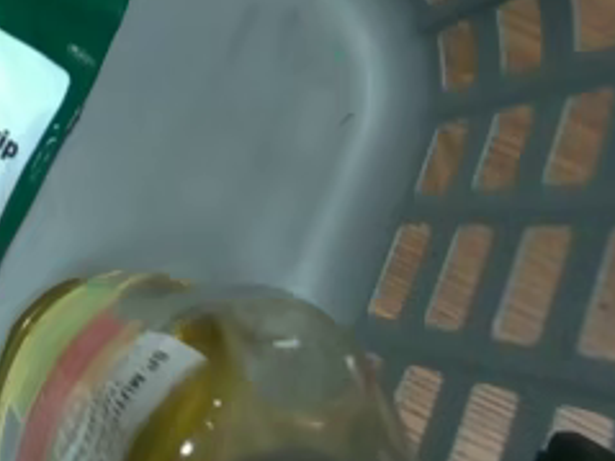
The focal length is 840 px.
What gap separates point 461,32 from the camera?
0.235 m

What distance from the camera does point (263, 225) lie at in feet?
0.784

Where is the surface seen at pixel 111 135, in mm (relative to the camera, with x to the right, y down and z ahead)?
(-53, -26, 223)

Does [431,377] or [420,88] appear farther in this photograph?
[420,88]

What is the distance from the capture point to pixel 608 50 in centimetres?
19.5

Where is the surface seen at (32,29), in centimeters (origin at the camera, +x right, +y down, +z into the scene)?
(-7.2, -5.3, 20.9)

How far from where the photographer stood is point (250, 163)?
0.782 ft

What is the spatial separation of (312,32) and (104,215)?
0.269 ft

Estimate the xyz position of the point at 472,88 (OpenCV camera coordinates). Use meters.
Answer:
(0.042, -0.038, 0.233)

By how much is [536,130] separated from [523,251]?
3.1cm

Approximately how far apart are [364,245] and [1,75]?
0.110 m

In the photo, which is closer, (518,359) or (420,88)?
(518,359)

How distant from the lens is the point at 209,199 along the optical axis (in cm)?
23.3

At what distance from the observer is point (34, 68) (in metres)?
0.207

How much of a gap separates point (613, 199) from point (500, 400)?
0.046 meters

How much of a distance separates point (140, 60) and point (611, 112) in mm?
116

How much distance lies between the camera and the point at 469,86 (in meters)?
0.234

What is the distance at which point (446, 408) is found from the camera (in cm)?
19.5

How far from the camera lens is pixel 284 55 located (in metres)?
0.244

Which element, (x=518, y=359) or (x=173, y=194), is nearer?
(x=518, y=359)
